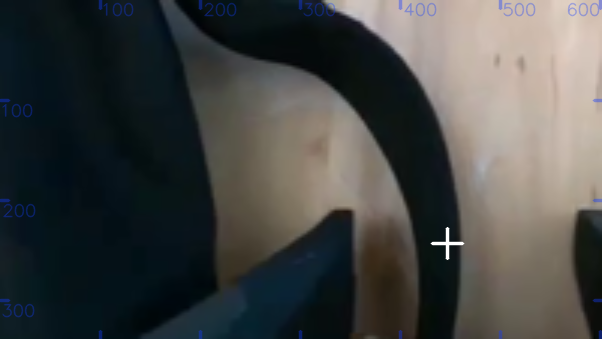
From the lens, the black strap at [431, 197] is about 0.111 m away.
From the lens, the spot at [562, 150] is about 0.106 m away.
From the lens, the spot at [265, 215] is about 0.127 m away.
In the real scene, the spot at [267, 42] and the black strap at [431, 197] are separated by 0.046 m, point to point.
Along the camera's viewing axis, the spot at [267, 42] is 0.124 m out.
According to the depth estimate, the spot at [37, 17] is 0.136 m from the camera.
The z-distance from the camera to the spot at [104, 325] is 0.125 m.
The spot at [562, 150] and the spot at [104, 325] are 0.096 m apart.
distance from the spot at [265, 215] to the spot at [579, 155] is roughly 0.064 m
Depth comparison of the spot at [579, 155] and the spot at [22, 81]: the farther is the spot at [22, 81].
